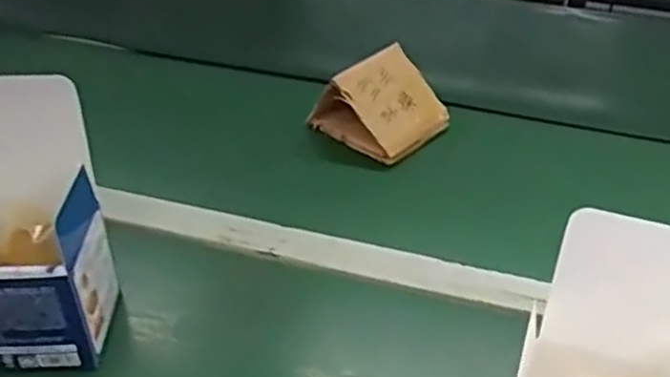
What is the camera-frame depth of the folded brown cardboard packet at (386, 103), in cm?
75.0
